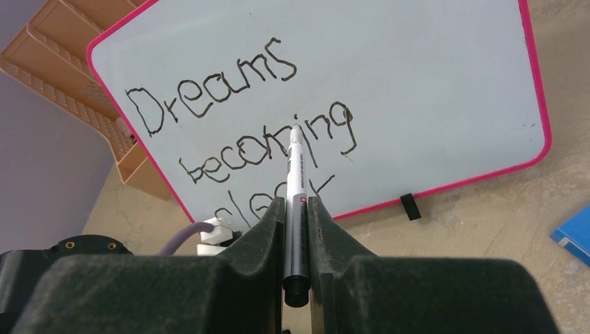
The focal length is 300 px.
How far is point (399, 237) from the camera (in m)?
0.345
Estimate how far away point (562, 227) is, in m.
0.264
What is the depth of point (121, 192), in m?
0.671
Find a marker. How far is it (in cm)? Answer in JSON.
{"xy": [296, 276], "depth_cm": 9.9}
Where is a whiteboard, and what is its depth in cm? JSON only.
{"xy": [402, 79], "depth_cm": 28.1}
